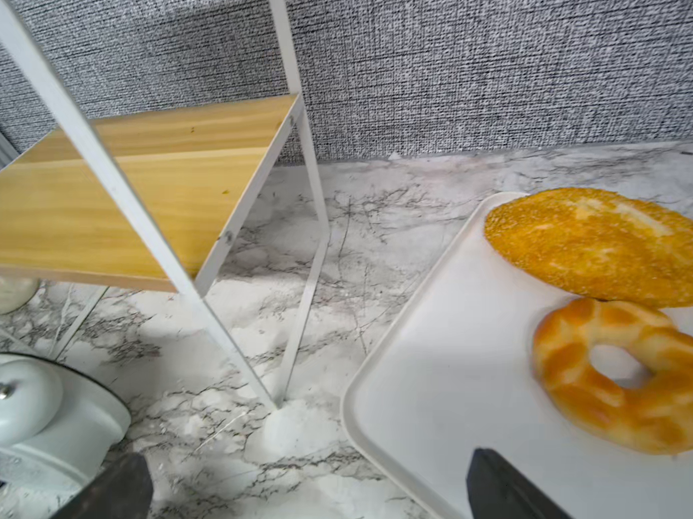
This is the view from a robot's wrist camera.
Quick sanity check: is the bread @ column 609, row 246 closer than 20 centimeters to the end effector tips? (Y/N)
N.
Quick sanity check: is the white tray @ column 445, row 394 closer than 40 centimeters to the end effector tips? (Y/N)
Y.
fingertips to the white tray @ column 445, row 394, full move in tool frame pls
Right by 10.8 centimeters, then down by 10.7 centimeters, then forward by 14.1 centimeters.
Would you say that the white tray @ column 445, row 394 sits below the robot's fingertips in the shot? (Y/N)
N.
